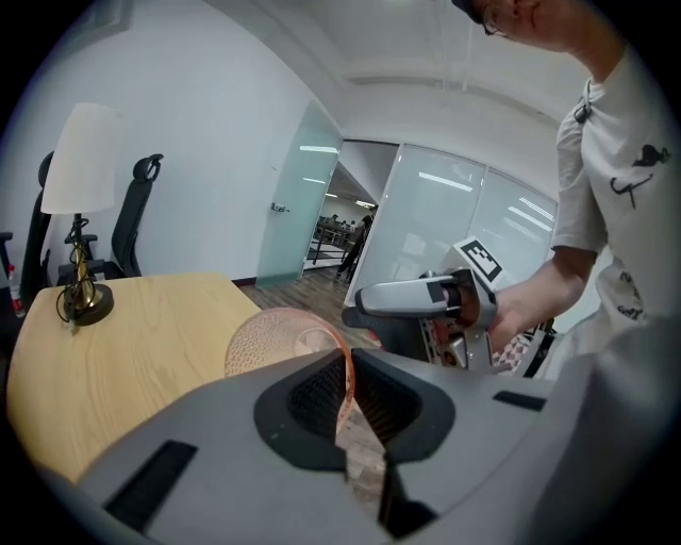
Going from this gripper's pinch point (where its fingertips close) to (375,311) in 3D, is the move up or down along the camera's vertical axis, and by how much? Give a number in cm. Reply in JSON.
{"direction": "up", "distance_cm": 2.4}

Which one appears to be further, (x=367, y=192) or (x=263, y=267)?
(x=367, y=192)

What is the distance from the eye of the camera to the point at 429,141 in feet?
5.064

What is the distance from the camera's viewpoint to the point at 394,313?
4.46 inches

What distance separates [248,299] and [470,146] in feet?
8.528

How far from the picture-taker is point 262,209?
1.535 meters

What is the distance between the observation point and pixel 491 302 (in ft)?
0.383

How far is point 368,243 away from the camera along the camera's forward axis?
203.2cm

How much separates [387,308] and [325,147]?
244.7 centimetres

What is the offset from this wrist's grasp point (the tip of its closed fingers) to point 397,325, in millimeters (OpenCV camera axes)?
(48, 2, 45)

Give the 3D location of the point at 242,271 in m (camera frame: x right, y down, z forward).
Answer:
(-1.122, 0.008, 1.615)

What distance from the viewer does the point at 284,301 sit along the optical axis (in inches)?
71.83

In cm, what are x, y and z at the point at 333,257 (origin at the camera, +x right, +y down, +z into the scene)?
(-24.7, -37.0, 414.8)

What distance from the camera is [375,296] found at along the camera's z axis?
0.386ft

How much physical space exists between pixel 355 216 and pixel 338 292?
2139 millimetres

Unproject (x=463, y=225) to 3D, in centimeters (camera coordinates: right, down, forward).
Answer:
(136.2, -52.4, 153.7)

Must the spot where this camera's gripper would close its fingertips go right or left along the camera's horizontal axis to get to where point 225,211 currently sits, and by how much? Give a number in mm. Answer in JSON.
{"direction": "left", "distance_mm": 1069}

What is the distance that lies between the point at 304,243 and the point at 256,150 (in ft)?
4.489

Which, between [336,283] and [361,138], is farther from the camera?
[336,283]

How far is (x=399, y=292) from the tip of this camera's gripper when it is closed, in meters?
0.053

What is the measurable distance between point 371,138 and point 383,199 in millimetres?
936

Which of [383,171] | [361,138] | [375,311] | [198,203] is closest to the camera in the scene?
[375,311]

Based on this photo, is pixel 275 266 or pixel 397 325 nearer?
pixel 397 325

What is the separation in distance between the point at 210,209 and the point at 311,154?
1348mm

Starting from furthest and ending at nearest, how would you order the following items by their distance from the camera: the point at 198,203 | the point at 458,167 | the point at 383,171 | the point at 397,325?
the point at 383,171 → the point at 458,167 → the point at 198,203 → the point at 397,325

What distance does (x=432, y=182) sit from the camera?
1619mm

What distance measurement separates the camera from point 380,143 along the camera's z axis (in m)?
1.831
